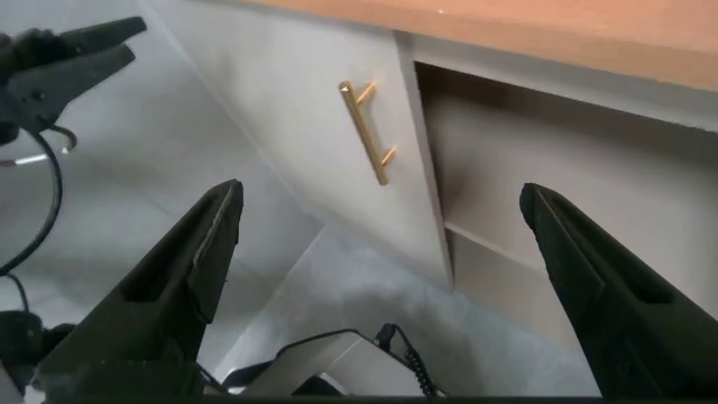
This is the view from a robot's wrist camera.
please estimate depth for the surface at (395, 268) 983 mm or so.
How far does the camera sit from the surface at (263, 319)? Somewhere near 1025 mm.
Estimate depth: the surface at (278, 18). The depth is 348 mm.
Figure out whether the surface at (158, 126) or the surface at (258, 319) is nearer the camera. Should be the surface at (158, 126).
